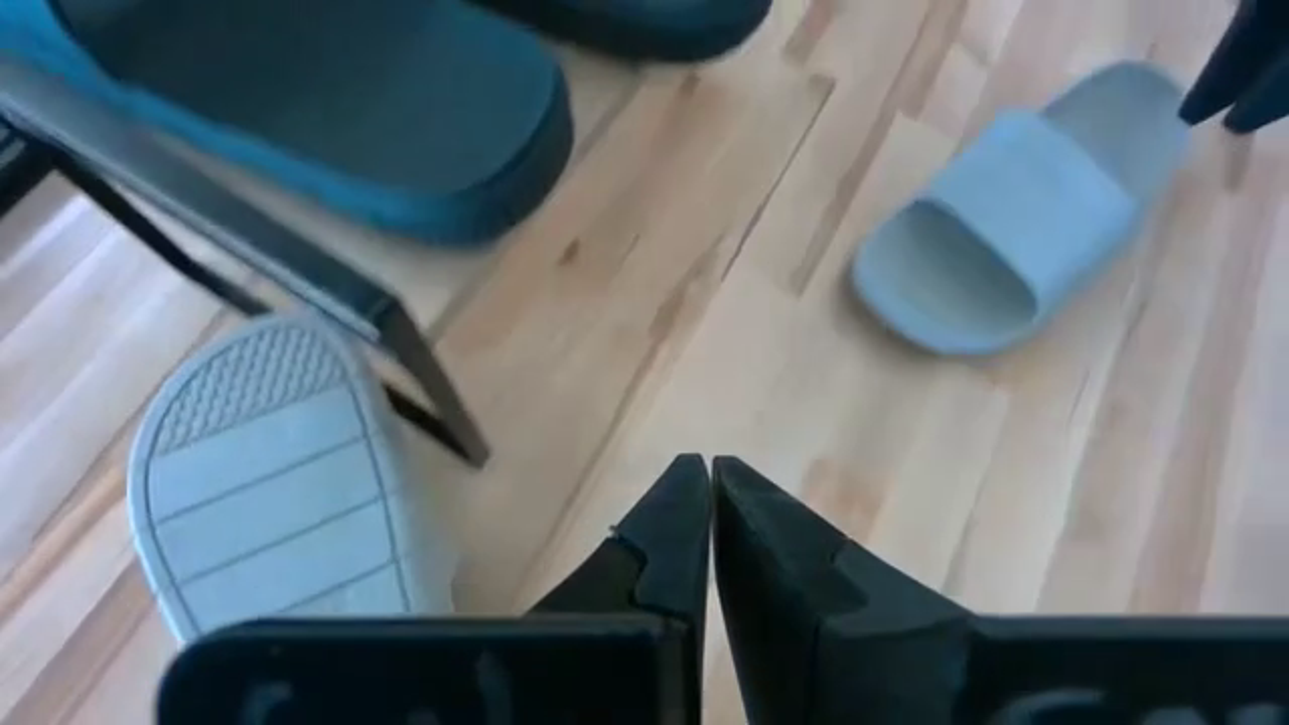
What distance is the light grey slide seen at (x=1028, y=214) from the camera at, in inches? 13.4 inches.
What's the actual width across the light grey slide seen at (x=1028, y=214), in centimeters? 9.5 centimeters.
